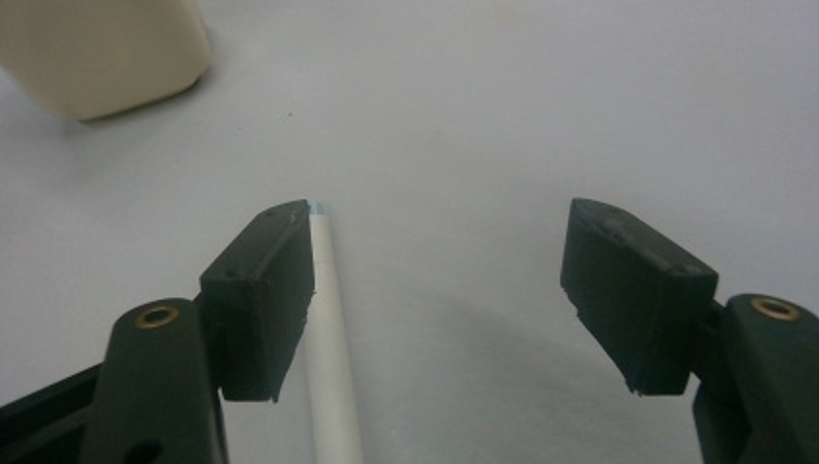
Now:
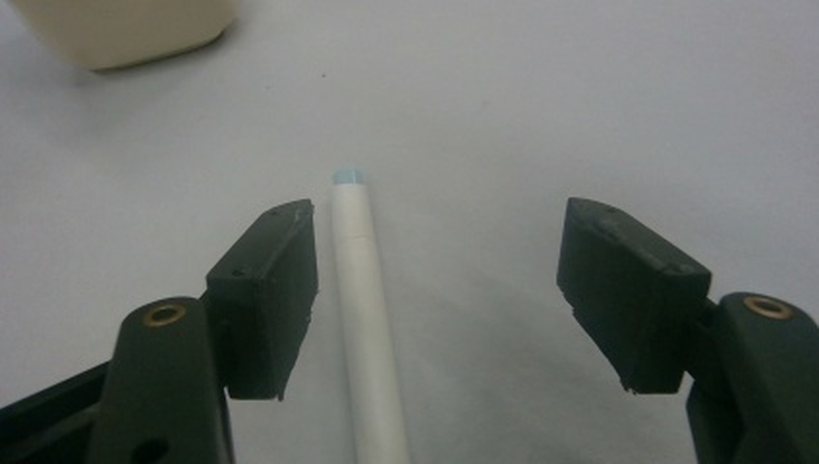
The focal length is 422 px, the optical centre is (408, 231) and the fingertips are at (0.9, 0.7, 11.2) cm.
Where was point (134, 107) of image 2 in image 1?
[117, 152]
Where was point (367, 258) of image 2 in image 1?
[329, 282]
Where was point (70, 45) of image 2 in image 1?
[58, 99]
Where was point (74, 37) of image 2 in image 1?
[60, 93]
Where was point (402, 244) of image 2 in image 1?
[363, 268]
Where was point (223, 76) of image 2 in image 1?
[198, 119]
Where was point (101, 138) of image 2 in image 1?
[87, 183]
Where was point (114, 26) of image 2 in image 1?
[97, 81]
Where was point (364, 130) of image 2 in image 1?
[327, 163]
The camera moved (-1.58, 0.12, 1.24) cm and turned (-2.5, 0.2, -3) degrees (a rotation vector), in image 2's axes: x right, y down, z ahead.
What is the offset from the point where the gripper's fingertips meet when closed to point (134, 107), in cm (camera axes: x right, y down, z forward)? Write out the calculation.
Match in image 1: (117, 152)
Lens distortion: small
Corrected for the turn = (117, 152) rotated by (2.5, -0.2, 3) degrees = (117, 117)
Disparity in x = 117 − 134 = -17 px
Pixels from centre = 117 − 408 = -291 px
Depth = (focal length × move right − pixels from centre × move ahead) ÷ disparity = (422 × (-1.58) − (-291) × 1.24) ÷ (-17) = (-666.76 − (-360.84)) ÷ (-17) = -305.92 ÷ (-17) = 18.0 cm
Right of the camera ≈ -11.9 cm
Down from the camera ≈ -5.4 cm
Offset = (right, down, depth) − fingertips = (-11.9, -5.4, 18.0) − (0.9, 0.7, 11.2) = (-12.8, -6.1, 6.8) cm
Would the fingertips close on that exact spot? no
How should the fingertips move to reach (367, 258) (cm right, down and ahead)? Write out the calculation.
Match in image 1: (329, 282)
Lens distortion: small
Corrected for the turn = (329, 282) rotated by (2.5, -0.2, 3) degrees = (326, 259)
Disparity in x = 326 − 367 = -41 px
Pixels from centre = 326 − 408 = -82 px
Depth = (focal length × move right − pixels from centre × move ahead) ÷ disparity = (422 × (-1.58) − (-82) × 1.24) ÷ (-41) = (-666.76 − (-101.68)) ÷ (-41) = -565.08 ÷ (-41) = 13.8 cm
Right of the camera = (x − centre x) × depth ÷ focal length = (367 − 408) × 13.8 ÷ 422 = -1.3 cm
Down from the camera = (y − centre y) × depth ÷ focal length = (258 − 231) × 13.8 ÷ 422 = 0.9 cm
Offset = (right, down, depth) − fingertips = (-1.3, 0.9, 13.8) − (0.9, 0.7, 11.2) = (-2.2, 0.2, 2.6) cm
Would the fingertips close on that exact spot? no
